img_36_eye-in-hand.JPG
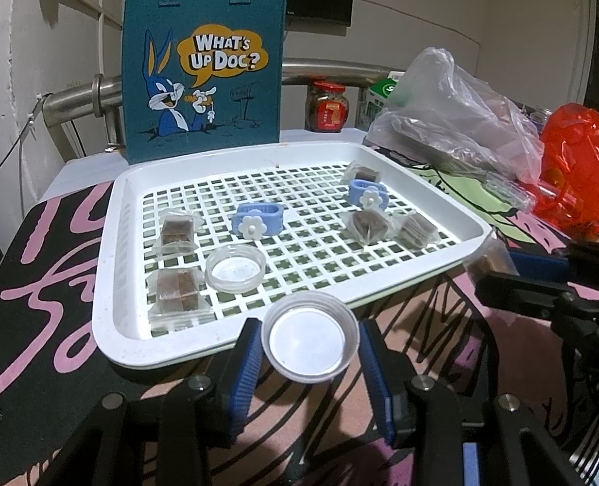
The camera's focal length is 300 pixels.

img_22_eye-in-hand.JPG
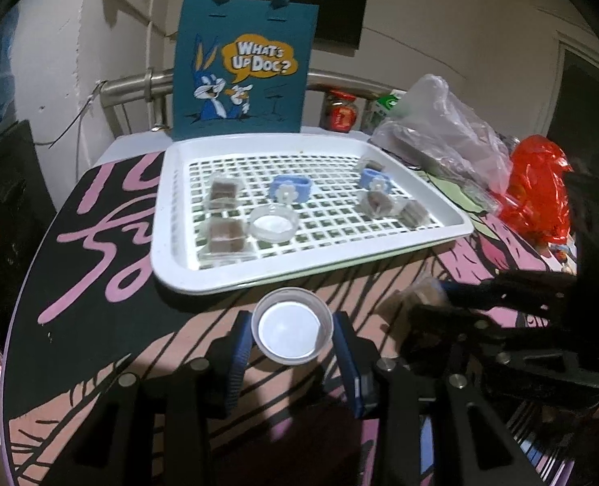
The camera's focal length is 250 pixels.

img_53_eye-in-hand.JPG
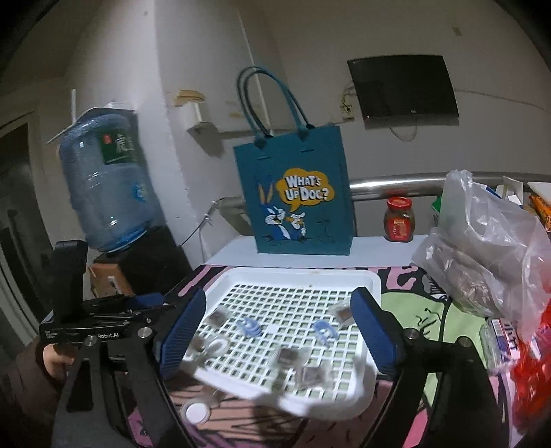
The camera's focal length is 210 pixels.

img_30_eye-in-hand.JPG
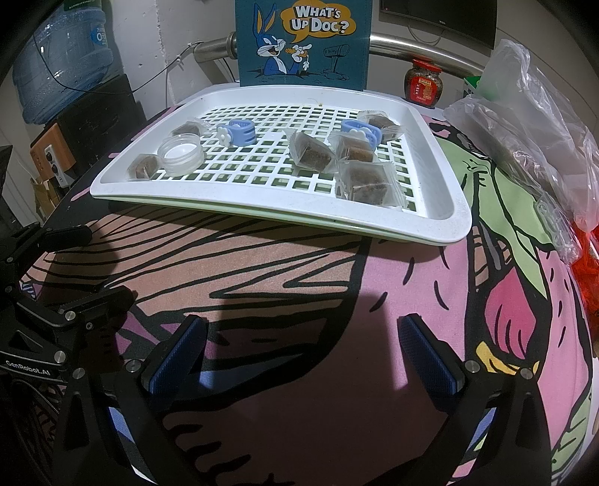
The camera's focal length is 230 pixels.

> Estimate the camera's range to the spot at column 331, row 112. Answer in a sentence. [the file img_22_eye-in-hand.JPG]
Measured from the camera, the spot at column 331, row 112 is 53.2 centimetres away.
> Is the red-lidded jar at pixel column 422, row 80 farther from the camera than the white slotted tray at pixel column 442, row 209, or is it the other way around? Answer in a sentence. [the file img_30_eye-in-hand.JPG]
Of the two, the red-lidded jar at pixel column 422, row 80 and the white slotted tray at pixel column 442, row 209, the farther is the red-lidded jar.
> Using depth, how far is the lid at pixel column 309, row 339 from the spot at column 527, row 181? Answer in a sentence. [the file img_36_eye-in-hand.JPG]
The lid at pixel column 309, row 339 and the spot at column 527, row 181 are 44.3 centimetres apart.
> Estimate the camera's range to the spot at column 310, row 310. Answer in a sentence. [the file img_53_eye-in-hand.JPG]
Seen from the camera, the spot at column 310, row 310 lies at a depth of 33.3 centimetres.
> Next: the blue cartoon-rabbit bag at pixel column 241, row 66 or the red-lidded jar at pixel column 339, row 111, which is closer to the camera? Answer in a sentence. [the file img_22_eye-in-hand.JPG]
Comparing the blue cartoon-rabbit bag at pixel column 241, row 66 and the red-lidded jar at pixel column 339, row 111, the smaller distance from the camera belongs to the blue cartoon-rabbit bag.
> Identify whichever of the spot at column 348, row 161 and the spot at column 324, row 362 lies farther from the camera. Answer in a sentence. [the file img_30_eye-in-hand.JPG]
Looking at the spot at column 348, row 161 and the spot at column 324, row 362, the one further back is the spot at column 348, row 161.
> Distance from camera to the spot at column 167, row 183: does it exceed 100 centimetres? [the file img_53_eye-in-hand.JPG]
No
